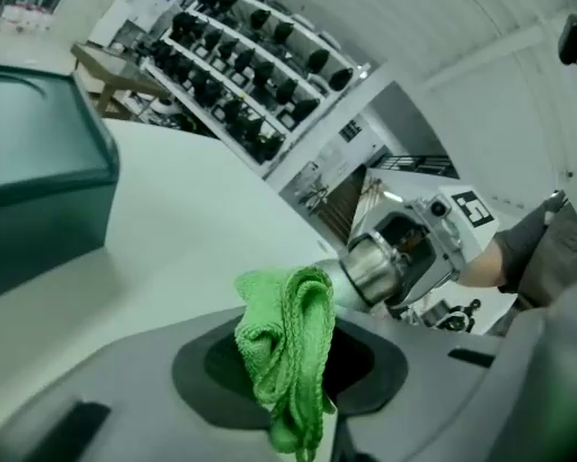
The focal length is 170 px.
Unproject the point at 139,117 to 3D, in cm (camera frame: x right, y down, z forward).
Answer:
(-164.4, -123.2, 126.0)

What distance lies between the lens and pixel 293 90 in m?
1.162

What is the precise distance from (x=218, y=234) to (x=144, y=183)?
0.385 feet

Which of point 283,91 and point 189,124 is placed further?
point 189,124

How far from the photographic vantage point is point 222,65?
1194 millimetres

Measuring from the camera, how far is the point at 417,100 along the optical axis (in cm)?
151.9

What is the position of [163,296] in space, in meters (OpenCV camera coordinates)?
(-0.100, 0.054, 0.115)

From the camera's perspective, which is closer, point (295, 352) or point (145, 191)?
point (295, 352)

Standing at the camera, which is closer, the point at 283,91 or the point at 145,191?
the point at 145,191

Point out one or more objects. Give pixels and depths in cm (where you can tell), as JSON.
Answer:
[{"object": "cloth", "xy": [285, 347], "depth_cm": 7.8}, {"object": "cap", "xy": [366, 266]}]

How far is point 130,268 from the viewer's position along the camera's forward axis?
0.104 m

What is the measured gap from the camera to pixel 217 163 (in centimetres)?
38.4

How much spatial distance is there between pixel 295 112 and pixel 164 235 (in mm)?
1482

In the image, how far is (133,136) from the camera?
0.622 ft

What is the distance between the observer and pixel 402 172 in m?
4.684

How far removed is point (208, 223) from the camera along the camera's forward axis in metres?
0.223

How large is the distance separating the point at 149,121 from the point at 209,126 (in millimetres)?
766

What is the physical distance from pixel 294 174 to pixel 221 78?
129.3 cm
